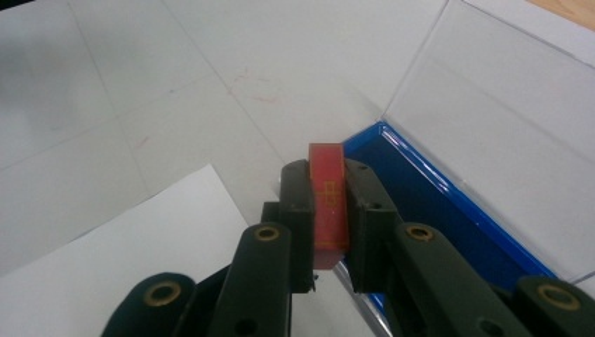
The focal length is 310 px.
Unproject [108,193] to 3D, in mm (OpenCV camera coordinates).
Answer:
(-133, 18, 215)

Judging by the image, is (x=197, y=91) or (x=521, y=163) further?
(x=197, y=91)

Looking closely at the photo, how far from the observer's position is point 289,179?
0.307 feet

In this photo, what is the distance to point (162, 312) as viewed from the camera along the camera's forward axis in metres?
0.052

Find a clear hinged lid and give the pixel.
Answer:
(507,106)

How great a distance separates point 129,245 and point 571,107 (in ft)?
1.078

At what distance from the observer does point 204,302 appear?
6.1 cm

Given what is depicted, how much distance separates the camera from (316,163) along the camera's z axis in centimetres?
9.8

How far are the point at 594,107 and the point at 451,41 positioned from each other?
0.119 meters

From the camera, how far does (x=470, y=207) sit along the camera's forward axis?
0.172m

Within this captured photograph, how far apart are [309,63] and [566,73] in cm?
21.0

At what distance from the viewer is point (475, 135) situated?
0.220 metres

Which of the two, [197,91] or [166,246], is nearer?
[166,246]

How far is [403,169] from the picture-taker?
0.191 meters

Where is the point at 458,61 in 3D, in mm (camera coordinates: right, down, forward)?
(140, -93, 263)

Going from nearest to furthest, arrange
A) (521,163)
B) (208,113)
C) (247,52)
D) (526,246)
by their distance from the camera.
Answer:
(526,246) < (521,163) < (208,113) < (247,52)

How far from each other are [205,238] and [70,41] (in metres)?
0.280

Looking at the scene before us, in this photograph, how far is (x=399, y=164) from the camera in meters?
0.193
